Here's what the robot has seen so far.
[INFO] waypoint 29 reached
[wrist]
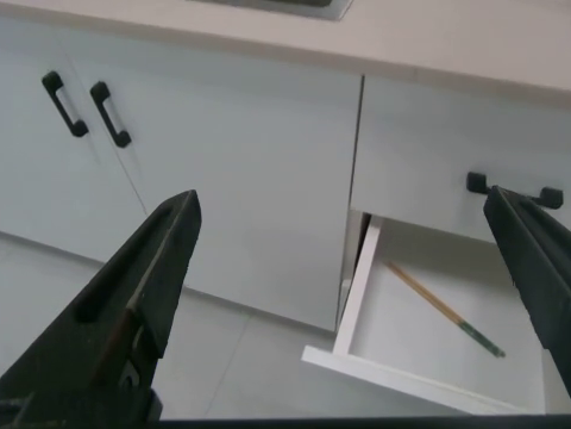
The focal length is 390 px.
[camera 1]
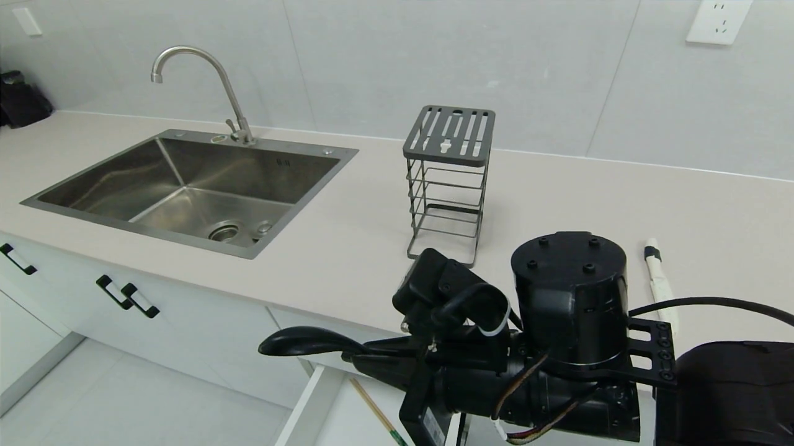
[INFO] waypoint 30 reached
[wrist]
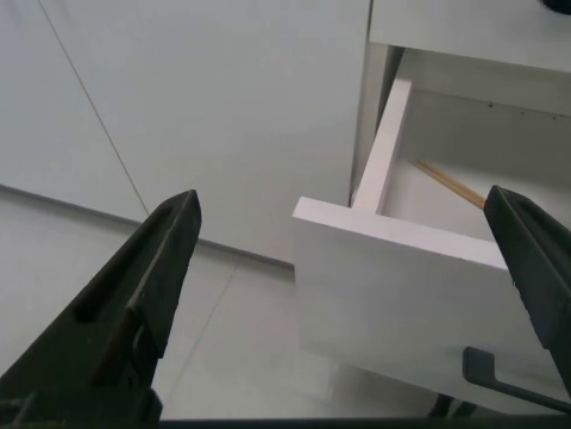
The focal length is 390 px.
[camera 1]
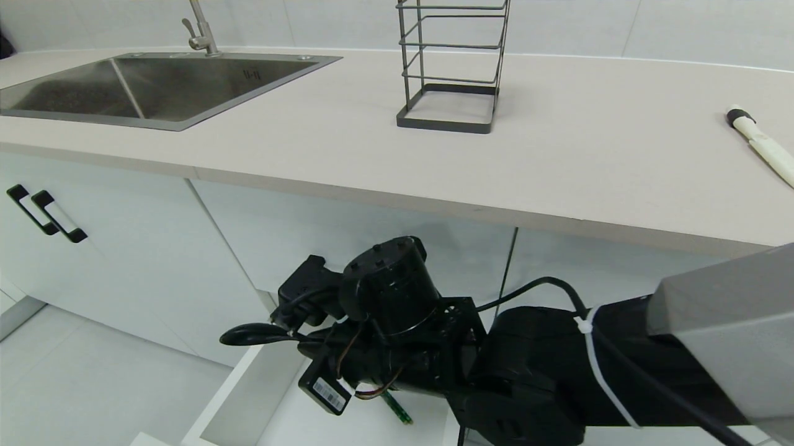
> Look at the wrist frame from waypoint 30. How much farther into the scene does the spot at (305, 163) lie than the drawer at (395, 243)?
0.278 m.
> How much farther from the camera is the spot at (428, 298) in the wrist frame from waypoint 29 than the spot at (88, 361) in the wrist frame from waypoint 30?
0.569 m.
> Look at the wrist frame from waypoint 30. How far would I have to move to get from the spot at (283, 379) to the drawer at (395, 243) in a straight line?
0.479 m.
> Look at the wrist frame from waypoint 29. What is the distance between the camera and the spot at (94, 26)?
0.425 m.
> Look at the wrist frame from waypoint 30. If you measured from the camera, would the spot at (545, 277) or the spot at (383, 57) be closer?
The spot at (545, 277).
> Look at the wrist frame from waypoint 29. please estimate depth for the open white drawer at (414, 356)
0.583 m.
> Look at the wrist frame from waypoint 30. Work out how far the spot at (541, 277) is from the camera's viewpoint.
0.093 m.
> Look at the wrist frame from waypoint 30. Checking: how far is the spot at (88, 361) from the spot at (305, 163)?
0.436 m.
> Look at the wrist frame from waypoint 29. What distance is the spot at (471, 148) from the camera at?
0.388 m.
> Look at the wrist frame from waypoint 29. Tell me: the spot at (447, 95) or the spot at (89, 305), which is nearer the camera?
The spot at (89, 305).
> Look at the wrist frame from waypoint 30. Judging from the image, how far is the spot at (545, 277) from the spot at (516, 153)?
0.492 m.
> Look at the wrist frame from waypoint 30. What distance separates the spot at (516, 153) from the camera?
0.505 m.
